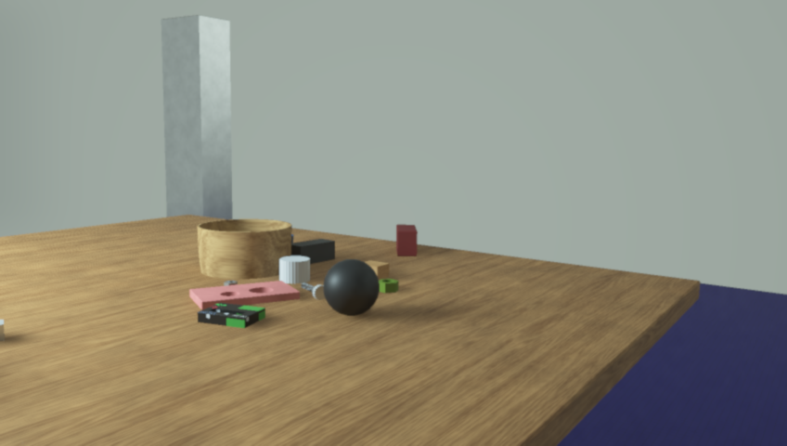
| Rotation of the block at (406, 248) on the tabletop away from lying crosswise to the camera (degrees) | 89 |
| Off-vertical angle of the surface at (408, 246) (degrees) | 0 |
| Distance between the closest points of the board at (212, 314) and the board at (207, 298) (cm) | 1.9 |
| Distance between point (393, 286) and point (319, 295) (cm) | 10.5 |
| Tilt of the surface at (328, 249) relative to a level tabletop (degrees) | 90 |
